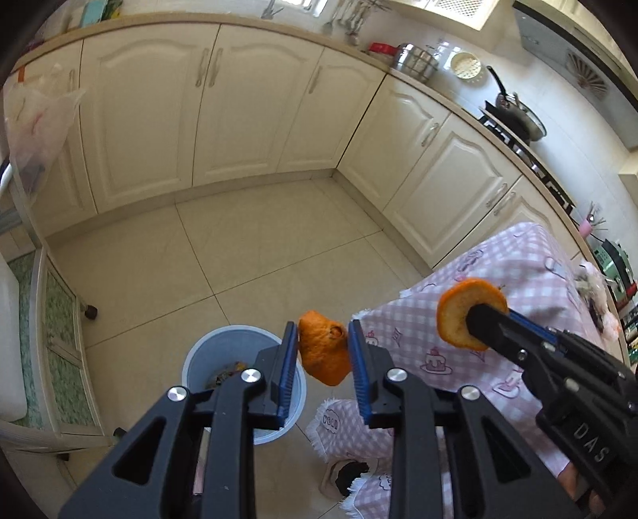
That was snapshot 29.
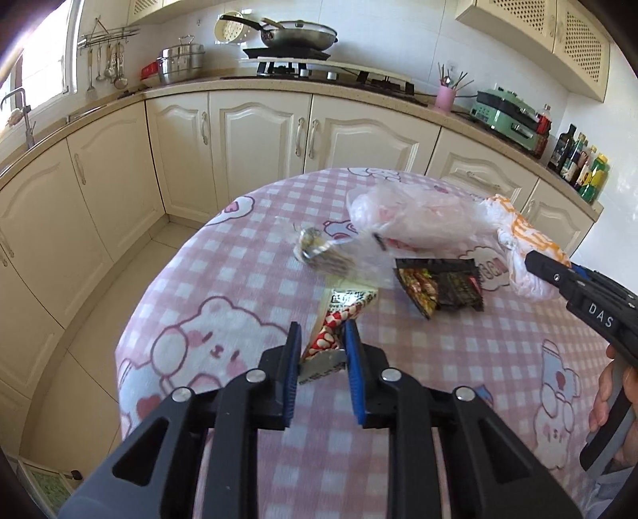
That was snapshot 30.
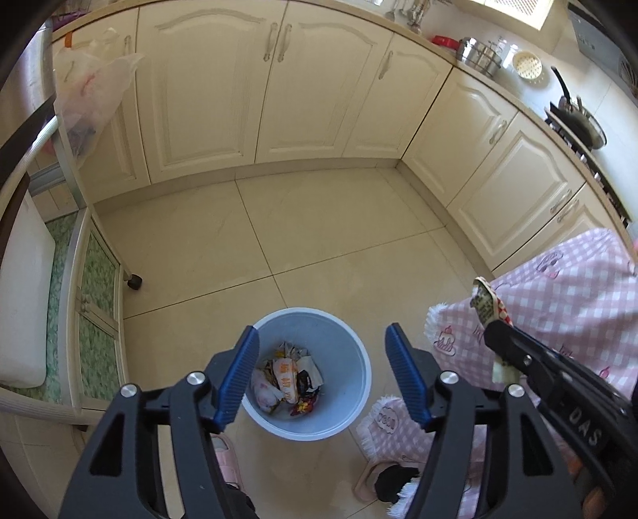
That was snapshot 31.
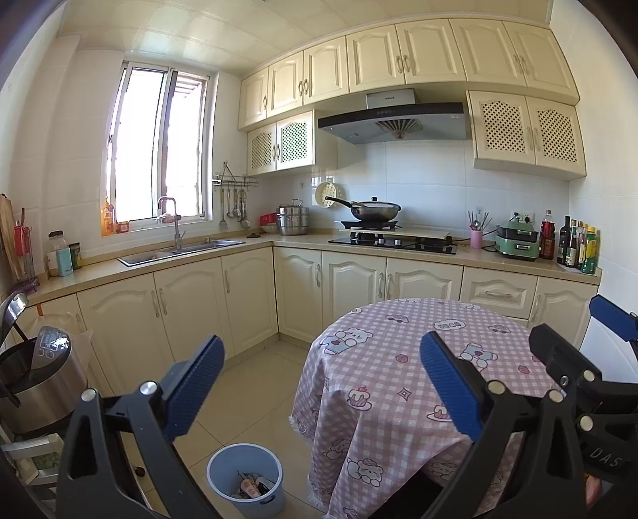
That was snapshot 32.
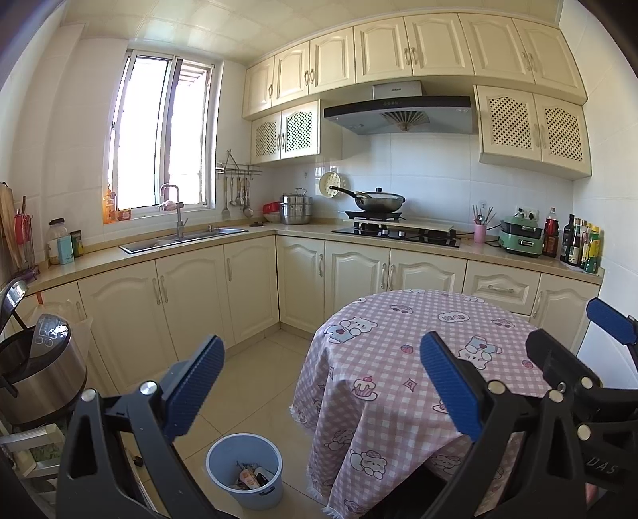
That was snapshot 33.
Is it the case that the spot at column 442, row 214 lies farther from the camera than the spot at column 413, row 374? Yes.
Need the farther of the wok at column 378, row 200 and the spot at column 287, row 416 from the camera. The wok at column 378, row 200.
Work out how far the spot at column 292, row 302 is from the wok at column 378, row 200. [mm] 922 millimeters.
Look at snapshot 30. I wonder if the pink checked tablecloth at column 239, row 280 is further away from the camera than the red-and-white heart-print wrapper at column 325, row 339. Yes.
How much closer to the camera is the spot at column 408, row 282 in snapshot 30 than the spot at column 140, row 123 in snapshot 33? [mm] 1048 millimeters.
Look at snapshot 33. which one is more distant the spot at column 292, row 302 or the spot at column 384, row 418 The spot at column 292, row 302.
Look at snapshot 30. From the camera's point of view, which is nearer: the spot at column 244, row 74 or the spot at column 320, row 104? The spot at column 320, row 104.
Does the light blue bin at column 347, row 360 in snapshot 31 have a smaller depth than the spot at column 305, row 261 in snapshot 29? Yes.
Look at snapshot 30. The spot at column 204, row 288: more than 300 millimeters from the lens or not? No.
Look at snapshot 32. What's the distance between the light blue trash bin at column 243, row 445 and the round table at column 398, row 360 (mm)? 619 millimeters.
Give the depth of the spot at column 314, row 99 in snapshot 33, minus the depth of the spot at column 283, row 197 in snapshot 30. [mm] 1259 millimeters.
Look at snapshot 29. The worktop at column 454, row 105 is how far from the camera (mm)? 777 millimeters.
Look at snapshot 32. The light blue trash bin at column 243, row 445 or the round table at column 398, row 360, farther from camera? The light blue trash bin.
